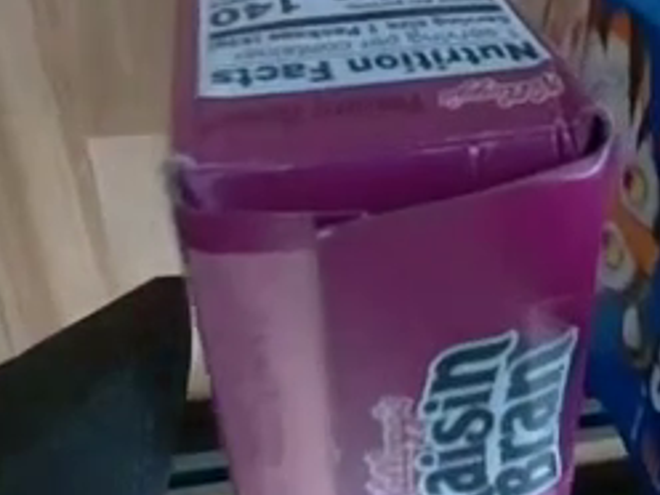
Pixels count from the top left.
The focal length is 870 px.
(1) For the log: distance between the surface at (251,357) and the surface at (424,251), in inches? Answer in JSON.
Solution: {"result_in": 0.8}
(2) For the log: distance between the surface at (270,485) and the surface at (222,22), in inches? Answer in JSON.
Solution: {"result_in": 2.0}
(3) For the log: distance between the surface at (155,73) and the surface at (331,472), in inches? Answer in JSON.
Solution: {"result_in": 4.9}
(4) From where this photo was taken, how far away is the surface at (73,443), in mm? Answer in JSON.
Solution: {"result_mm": 73}
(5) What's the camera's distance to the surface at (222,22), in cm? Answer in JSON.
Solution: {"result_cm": 9.6}
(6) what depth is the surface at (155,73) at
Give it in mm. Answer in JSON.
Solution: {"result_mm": 193}
